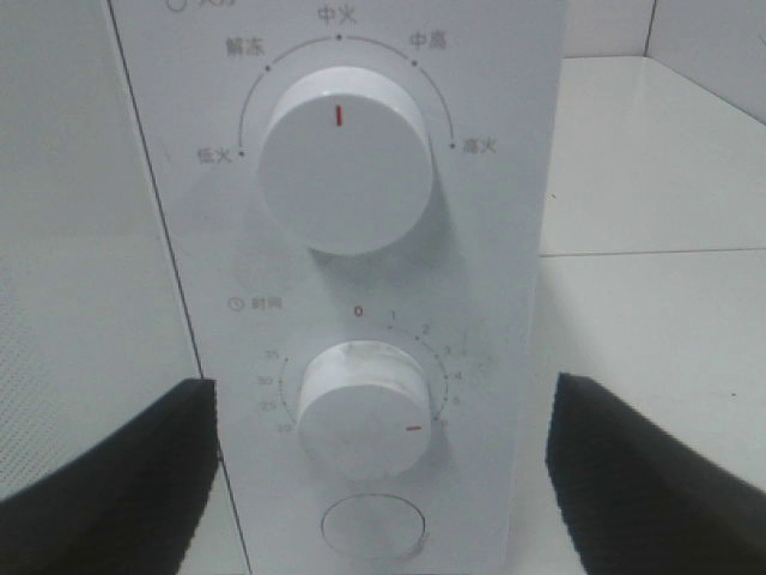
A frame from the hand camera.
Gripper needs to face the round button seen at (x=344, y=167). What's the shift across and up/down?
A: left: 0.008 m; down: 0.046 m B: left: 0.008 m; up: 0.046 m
B
